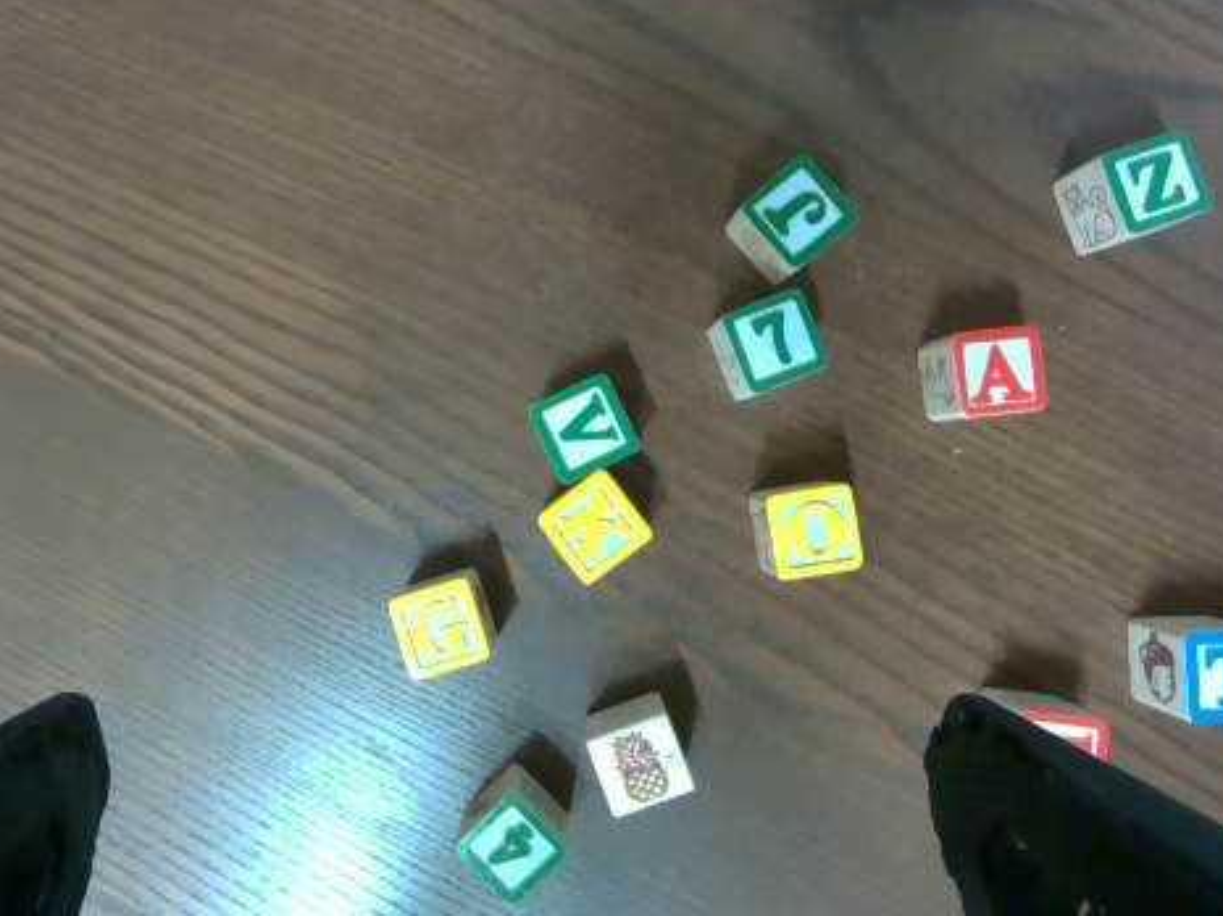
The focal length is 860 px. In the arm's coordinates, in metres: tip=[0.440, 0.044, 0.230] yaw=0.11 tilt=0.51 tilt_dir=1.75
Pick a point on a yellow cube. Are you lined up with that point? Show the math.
Yellow cube: pixel (598, 533)
Spot straight below the gripper: (529, 561)
Gap right in the picture ~ 0.024 m
Gap up in the picture ~ 0.013 m
Picture right, in the arm's axes = (cos(yaw), sin(yaw)) = (cos(0.11), sin(0.11)) = (0.994, 0.110)
Picture up, in the arm's axes = (-sin(yaw), cos(yaw)) = (-0.110, 0.994)
Move = gap right * picture right + gap up * picture up = 0.024 * (0.994, 0.110) + 0.013 * (-0.110, 0.994) = (0.022, 0.016) m
Goal = tip + move = (0.440, 0.044) + (0.022, 0.016) = (0.462, 0.060) m
Distance to move = sqrt(0.022**2 + 0.016**2) = 0.027 m
Lined up (within 0.02 m)? 0.027 >= 0.02, so no
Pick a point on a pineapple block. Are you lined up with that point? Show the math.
Pineapple block: pixel (635, 746)
Spot straight below the gripper: (529, 561)
Gap right in the picture ~ 0.038 m
Gap up in the picture ~ -0.060 m
Picture right, in the arm's axes = (cos(yaw), sin(yaw)) = (cos(0.11), sin(0.11)) = (0.994, 0.110)
Picture up, in the arm's axes = (-sin(yaw), cos(yaw)) = (-0.110, 0.994)
Move = gap right * picture right + gap up * picture up = 0.038 * (0.994, 0.110) + (-0.060) * (-0.110, 0.994) = (0.044, -0.055) m
Goal = tip + move = (0.440, 0.044) + (0.044, -0.055) = (0.484, -0.011) m
Distance to move = sqrt(0.044**2 + (-0.055)**2) = 0.070 m
Lined up (within 0.02 m)? 0.070 >= 0.02, so no
